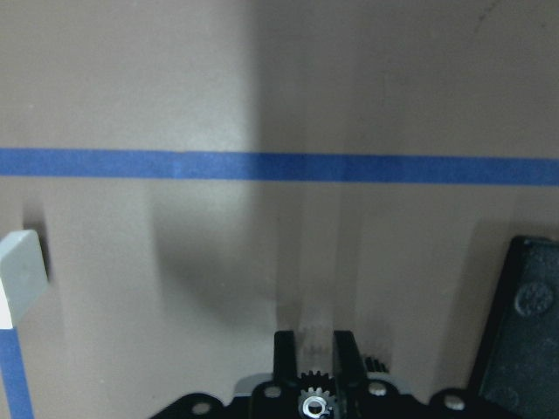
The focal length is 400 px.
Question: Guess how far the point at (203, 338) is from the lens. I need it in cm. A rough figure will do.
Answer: about 16 centimeters

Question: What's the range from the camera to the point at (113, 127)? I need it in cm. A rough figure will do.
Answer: about 14 centimeters

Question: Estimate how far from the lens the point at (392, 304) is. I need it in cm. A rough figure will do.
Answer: about 16 centimeters

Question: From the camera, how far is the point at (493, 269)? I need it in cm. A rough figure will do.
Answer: about 15 centimeters

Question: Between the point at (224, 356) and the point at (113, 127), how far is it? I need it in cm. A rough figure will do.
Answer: about 10 centimeters

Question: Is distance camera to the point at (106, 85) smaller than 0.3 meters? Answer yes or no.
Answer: yes

